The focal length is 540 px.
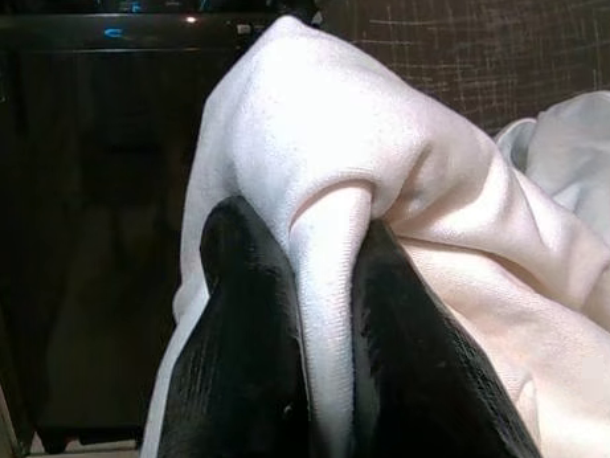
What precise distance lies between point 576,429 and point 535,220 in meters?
0.04

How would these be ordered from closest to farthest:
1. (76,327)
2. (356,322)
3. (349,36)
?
(356,322) < (349,36) < (76,327)

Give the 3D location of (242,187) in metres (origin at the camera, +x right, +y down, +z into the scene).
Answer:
(-0.011, -0.007, 0.091)

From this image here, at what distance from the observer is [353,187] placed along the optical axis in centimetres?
7.8

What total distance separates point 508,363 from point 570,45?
1.960 feet

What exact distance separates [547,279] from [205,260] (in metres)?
0.07

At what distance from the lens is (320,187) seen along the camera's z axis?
76 mm

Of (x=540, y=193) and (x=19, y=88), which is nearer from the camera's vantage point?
(x=540, y=193)

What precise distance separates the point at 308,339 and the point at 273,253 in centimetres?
1.3

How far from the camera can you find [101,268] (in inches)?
34.70

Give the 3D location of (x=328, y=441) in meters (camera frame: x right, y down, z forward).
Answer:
(0.003, 0.026, 0.067)

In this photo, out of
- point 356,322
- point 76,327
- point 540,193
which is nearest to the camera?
point 356,322

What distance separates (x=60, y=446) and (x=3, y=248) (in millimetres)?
430

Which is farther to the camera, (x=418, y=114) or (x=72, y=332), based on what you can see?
(x=72, y=332)

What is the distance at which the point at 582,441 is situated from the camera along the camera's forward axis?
10.4 cm

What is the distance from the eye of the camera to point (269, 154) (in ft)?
0.28

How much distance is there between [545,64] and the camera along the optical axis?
0.59 m

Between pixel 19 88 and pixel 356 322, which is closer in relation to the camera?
pixel 356 322

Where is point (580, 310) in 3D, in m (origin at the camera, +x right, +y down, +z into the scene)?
(0.062, 0.018, 0.127)

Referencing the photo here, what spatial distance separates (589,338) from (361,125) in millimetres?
65

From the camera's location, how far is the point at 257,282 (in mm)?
66

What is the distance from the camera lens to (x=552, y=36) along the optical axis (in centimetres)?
59.5

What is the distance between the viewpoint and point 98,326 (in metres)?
0.93
